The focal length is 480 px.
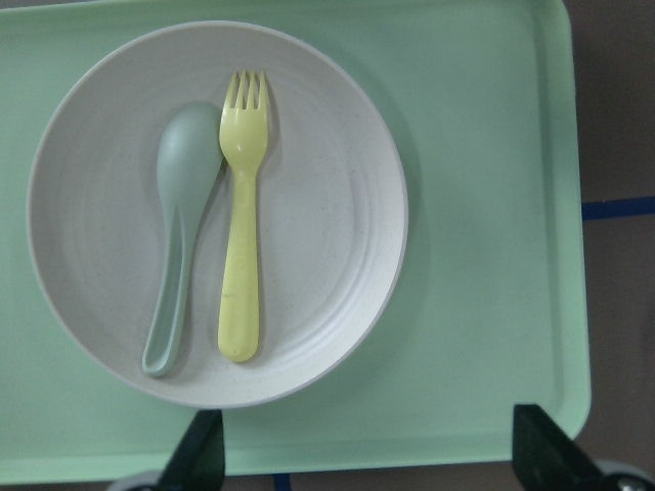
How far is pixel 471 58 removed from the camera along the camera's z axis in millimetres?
269

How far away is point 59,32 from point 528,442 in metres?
0.309

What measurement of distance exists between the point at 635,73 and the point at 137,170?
287 mm

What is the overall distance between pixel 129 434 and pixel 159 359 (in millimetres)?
51

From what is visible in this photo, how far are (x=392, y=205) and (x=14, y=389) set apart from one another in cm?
24.3

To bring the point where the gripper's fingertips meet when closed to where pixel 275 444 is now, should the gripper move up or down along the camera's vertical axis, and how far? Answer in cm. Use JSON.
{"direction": "down", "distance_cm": 5.6}

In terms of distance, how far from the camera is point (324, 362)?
0.820ft

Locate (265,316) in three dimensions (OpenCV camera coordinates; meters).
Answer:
(-0.036, 0.040, 0.273)

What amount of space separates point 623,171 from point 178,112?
254 millimetres

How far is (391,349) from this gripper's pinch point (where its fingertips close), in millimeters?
115

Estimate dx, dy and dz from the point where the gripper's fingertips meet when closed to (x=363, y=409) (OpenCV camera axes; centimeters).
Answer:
(0.8, 3.6, 11.3)

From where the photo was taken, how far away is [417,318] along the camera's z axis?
272 millimetres

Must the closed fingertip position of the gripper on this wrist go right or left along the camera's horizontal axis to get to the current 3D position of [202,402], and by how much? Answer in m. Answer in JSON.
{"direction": "left", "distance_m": 0.080}

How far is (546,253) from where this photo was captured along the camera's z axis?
27.0cm

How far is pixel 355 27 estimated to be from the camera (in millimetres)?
269

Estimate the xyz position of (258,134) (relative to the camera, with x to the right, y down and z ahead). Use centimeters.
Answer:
(-3.8, -6.1, 25.5)

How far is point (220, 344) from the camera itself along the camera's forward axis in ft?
0.872

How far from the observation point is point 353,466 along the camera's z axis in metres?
0.264

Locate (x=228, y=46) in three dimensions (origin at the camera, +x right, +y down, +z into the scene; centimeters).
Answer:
(-5.3, -10.7, 25.4)

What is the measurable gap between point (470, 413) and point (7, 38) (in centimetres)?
34.3

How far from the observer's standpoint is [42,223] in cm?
24.9

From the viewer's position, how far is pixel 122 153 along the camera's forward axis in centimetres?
26.5
